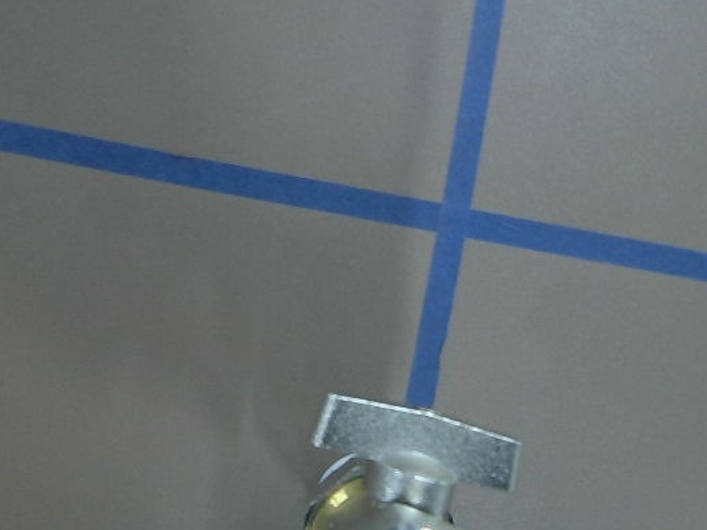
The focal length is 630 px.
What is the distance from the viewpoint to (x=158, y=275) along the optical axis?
208 millimetres

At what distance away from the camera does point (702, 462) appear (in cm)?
22.1

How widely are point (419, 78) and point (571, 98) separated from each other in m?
0.053

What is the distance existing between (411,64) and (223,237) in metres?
0.085

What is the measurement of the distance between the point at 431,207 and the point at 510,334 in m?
0.051

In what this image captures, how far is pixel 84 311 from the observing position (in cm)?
20.7

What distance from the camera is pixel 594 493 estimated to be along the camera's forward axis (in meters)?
0.219

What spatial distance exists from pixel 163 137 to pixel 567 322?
0.149 m

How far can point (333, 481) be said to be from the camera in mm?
208

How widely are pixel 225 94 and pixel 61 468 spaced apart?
0.135 meters

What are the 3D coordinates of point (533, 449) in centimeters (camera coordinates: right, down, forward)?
(6.2, 6.4, 21.7)

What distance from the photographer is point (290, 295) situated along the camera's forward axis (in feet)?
0.692

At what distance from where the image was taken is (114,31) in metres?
0.206

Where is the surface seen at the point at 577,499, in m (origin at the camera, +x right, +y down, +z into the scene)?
(0.078, 0.082, 0.219)

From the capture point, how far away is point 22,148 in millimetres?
205

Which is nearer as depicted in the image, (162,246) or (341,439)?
(341,439)

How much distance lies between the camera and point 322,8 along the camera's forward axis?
0.210m

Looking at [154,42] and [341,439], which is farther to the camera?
[154,42]

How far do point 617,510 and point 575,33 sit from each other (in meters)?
0.165

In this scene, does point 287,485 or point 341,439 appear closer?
point 341,439

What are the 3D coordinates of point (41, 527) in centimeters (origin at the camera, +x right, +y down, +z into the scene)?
(-10.3, 8.7, 20.7)
